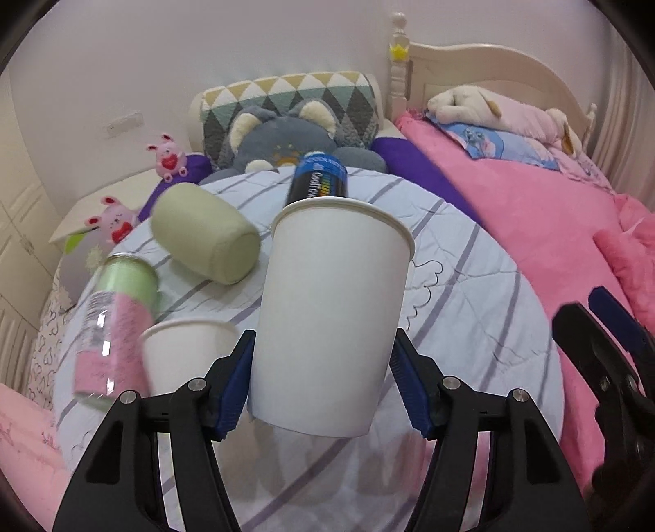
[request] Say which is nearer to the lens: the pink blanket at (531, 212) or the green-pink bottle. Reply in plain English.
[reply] The green-pink bottle is the nearer one.
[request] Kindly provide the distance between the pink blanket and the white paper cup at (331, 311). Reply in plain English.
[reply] Roughly 74.3cm in a straight line.
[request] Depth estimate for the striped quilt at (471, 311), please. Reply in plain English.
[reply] Estimated at 19.2cm.
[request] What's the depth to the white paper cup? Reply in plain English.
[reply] Roughly 8.7cm from the viewpoint.
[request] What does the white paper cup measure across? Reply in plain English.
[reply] I'd estimate 5.7cm.
